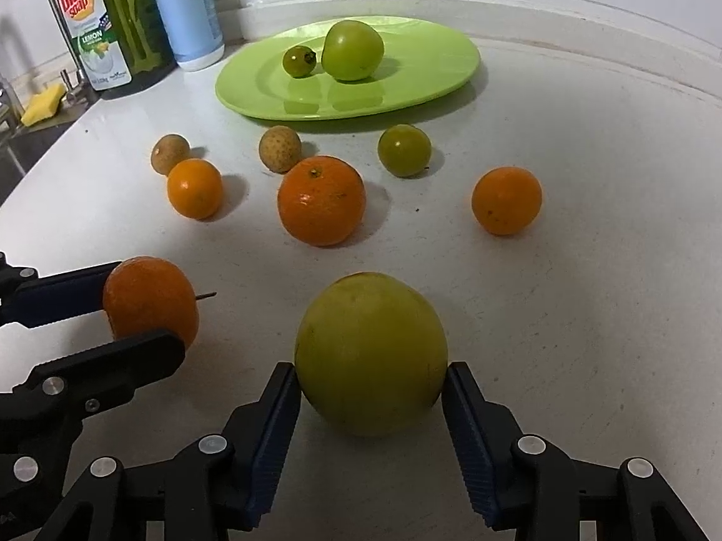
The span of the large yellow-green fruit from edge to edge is 48 millimeters.
